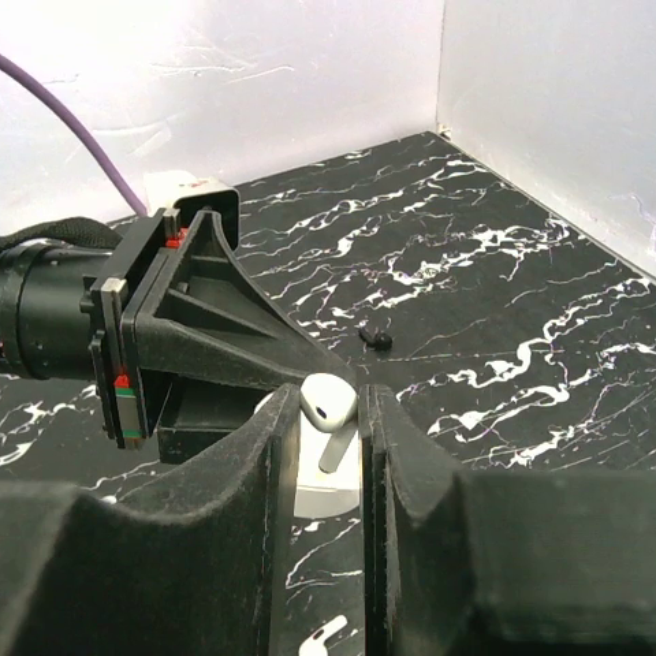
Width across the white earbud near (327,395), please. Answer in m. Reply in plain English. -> Around 0.015 m, I'd say.
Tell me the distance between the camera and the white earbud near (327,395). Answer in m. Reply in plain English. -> Around 0.144 m.
